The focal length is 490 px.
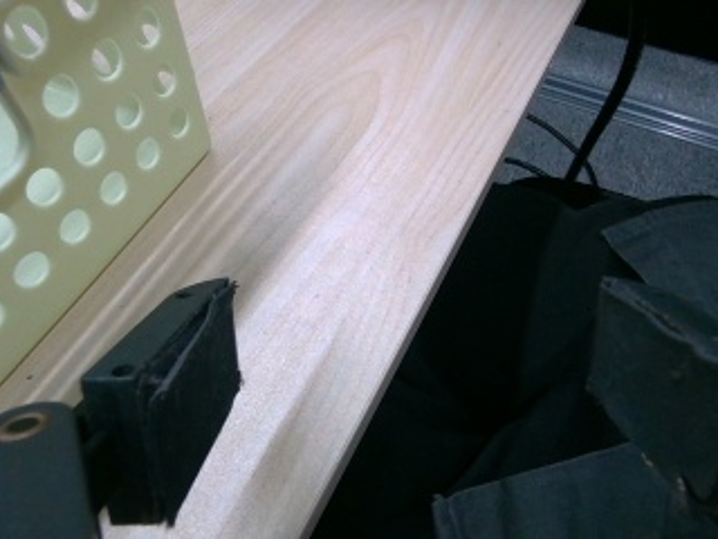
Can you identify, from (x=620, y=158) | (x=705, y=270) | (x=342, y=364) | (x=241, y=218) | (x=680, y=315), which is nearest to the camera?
(x=680, y=315)

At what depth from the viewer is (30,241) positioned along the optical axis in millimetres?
121

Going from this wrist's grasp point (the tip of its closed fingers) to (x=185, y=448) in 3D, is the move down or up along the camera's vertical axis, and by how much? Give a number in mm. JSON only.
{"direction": "down", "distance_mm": 19}

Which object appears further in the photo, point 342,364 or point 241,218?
point 241,218

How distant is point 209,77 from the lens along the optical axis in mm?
201

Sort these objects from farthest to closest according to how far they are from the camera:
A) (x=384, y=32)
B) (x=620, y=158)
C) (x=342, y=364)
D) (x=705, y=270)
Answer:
(x=620, y=158) → (x=705, y=270) → (x=384, y=32) → (x=342, y=364)

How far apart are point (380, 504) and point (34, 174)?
0.188 metres

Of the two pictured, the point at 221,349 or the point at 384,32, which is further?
the point at 384,32

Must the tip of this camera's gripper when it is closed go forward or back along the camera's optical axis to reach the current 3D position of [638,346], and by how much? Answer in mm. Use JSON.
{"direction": "back", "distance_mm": 36}

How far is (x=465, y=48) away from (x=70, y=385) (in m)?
0.197

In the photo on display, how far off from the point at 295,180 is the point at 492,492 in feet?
0.461

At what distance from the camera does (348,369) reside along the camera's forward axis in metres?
0.134

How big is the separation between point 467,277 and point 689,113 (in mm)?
1133

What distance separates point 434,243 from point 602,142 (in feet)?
3.478

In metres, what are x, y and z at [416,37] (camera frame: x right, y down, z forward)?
(0.026, -0.105, 0.218)

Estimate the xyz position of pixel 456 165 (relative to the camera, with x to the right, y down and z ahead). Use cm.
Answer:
(3.5, -3.8, 17.5)

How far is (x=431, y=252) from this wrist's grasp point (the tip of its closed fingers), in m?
0.045

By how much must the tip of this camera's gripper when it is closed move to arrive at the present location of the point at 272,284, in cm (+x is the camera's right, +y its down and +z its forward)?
(-3.9, -0.3, 3.5)

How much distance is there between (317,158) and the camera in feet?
0.581

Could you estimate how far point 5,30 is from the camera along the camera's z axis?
3.43 inches

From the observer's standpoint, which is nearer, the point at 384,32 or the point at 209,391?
the point at 209,391

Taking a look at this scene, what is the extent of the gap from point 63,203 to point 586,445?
0.706 ft

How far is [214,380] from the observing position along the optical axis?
3.36 inches

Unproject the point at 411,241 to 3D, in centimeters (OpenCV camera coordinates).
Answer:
(1.7, -0.9, 15.7)

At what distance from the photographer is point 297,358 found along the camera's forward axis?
0.444 ft

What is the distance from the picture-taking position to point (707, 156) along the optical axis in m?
1.032

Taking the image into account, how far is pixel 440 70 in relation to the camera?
0.205 meters
